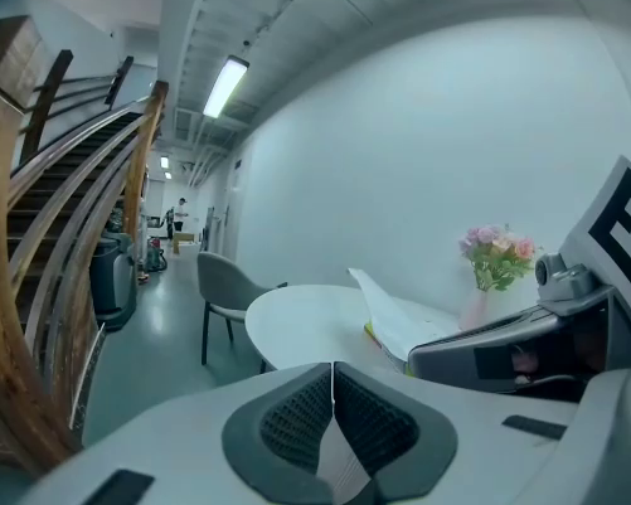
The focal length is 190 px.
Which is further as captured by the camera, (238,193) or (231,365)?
(238,193)

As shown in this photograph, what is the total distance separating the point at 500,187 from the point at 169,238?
5.179 meters

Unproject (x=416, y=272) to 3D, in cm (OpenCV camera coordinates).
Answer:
(40.1, 7.6, 69.5)

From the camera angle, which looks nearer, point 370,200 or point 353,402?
point 353,402

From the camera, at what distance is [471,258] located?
0.445 meters

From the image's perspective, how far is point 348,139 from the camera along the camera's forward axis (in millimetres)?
1065

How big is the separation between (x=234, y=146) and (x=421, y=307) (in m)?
4.081

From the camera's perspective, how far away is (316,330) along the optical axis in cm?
36.3

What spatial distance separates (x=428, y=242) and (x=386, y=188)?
0.332 meters

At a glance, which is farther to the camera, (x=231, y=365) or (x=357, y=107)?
(x=231, y=365)

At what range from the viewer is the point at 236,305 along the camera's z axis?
0.918m

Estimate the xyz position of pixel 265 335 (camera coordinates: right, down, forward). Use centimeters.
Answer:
(-9.3, 14.8, 31.9)

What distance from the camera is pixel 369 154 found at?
3.052ft

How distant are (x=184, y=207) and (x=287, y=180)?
3965 mm

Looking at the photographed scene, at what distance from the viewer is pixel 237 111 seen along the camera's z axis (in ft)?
8.595

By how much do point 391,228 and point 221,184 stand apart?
4160 millimetres

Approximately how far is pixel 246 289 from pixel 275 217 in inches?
37.43

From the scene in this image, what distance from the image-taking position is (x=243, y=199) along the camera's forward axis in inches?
98.56

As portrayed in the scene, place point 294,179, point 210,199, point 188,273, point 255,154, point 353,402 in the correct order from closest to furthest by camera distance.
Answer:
point 353,402
point 294,179
point 255,154
point 188,273
point 210,199

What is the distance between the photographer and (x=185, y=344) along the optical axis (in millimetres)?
1325

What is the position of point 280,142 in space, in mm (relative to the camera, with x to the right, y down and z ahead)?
(-362, -1100, 1800)

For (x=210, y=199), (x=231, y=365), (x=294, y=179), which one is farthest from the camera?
(x=210, y=199)

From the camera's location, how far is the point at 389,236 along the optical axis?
2.651ft
